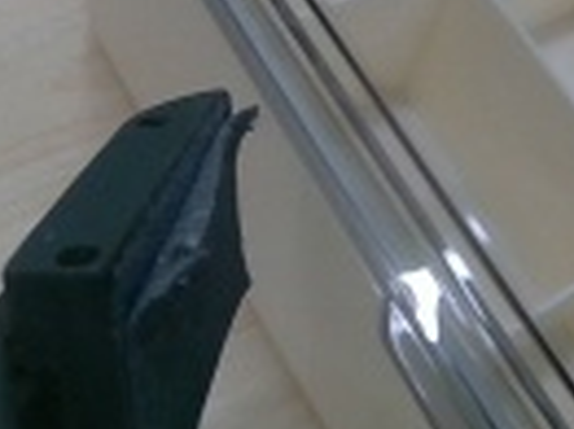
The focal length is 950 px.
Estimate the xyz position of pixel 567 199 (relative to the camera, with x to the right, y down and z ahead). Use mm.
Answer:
(53, -3, 175)

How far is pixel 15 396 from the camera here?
0.07m

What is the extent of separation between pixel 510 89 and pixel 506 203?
28mm

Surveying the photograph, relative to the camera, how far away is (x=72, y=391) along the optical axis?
7.5 centimetres

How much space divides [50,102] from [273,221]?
0.07 metres

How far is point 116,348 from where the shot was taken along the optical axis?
0.07 meters

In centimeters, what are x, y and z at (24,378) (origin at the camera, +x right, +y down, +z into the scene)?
(-1.9, 1.2, 7.4)

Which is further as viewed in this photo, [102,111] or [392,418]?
[102,111]

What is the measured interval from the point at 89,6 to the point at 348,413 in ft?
0.33

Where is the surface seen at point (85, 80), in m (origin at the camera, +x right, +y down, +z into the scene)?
(-0.042, -0.029, 0.204)

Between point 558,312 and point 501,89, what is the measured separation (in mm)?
47

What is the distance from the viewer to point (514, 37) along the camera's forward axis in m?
0.17

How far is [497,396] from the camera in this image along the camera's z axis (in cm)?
10.3

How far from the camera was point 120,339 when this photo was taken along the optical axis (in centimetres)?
7.3

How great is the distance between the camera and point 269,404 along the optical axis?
18.3 centimetres

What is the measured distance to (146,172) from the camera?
0.09m

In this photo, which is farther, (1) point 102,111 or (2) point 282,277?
(1) point 102,111

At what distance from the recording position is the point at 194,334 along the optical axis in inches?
3.43

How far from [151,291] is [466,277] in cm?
4.2
